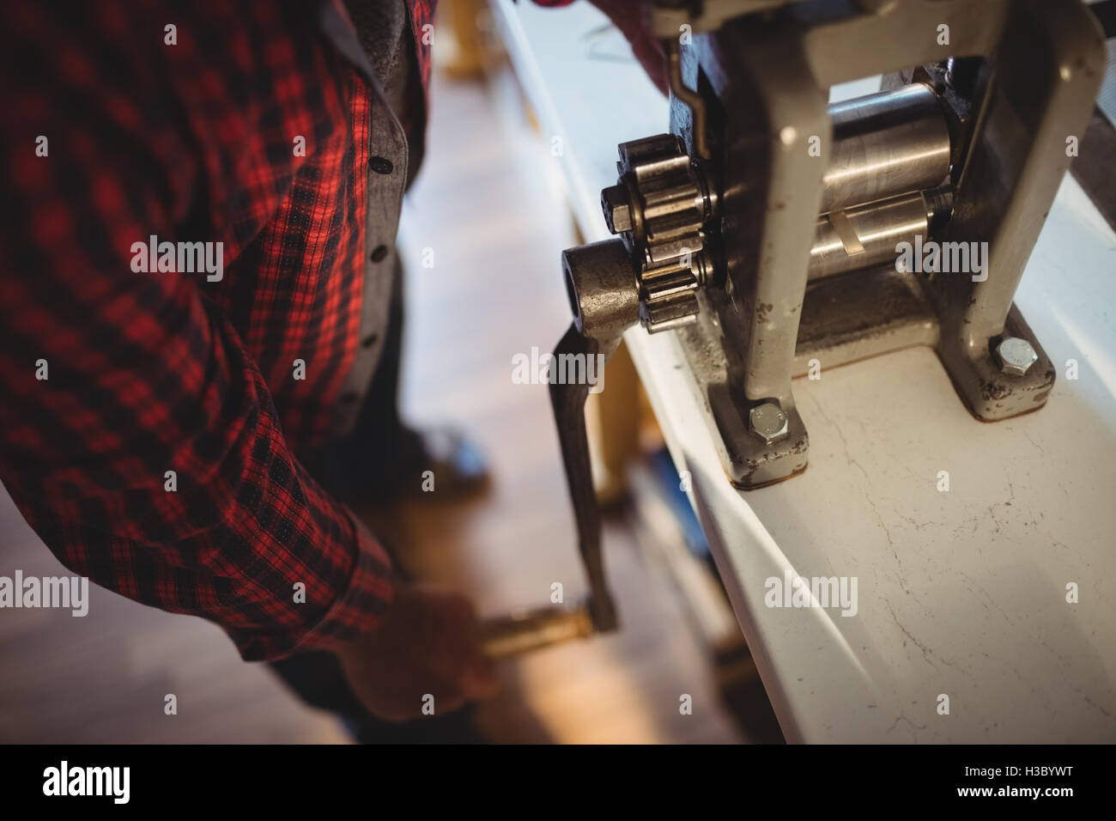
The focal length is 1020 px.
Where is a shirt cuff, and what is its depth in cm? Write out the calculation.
Pixel: (355, 597)
Endpoints: (327, 649), (382, 546)
Size in pixels = sqrt((382 - 327)^2 + (649 - 546)^2) = 117 px
Physical size: about 10.0 cm
Distance = focal length * physical size / size in pixels = 1020 * 10.0 / 117 = 87.2 cm
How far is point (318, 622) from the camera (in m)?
0.843
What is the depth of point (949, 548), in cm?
70.4
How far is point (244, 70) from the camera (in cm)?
63.1
